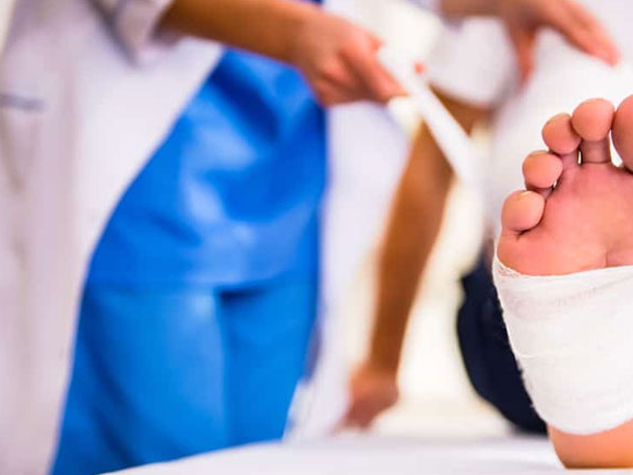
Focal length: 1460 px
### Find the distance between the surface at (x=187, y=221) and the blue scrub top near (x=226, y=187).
10 cm

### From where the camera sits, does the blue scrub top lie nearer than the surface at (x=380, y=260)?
yes

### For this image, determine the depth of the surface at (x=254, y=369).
203 cm

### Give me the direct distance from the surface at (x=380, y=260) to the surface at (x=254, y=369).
33 cm

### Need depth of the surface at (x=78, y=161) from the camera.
179 cm

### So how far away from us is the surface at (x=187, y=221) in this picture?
187 cm

